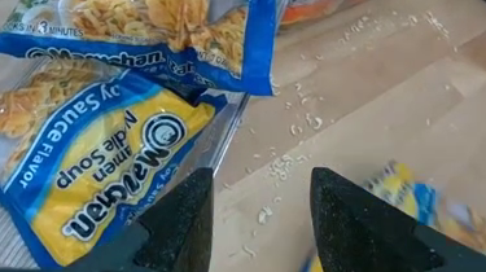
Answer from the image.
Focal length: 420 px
Along the approach direction, how far is the packet at 147,0 past the fingertips? Roughly is fine. Tell me briefly.
That'd be 4 in.

To get the packet at 147,0 straight ahead of the gripper, up or down in its camera view? Tell me briefly.
Should be up.

